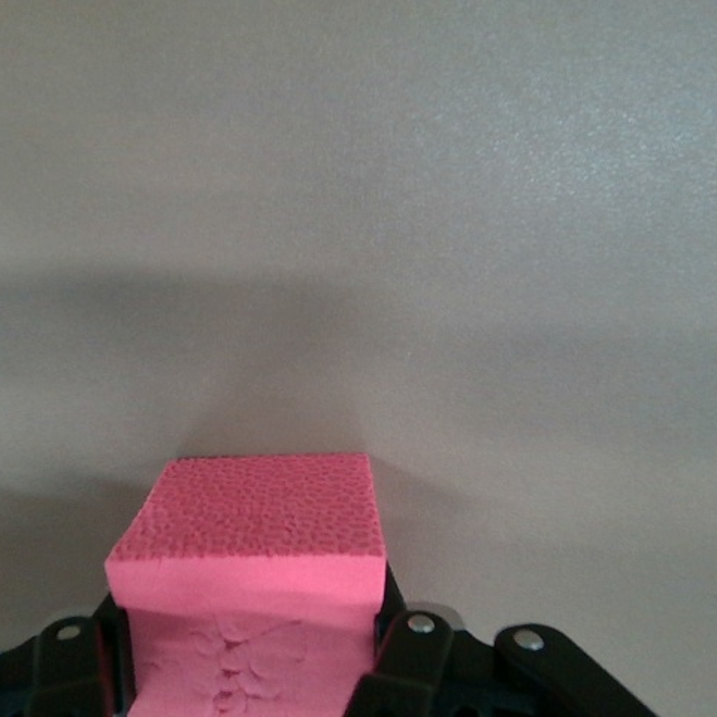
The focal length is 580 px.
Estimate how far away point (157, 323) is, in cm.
16.9
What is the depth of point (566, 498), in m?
0.170
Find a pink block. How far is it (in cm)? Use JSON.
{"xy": [247, 568], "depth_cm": 11.3}
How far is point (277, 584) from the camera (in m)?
0.113
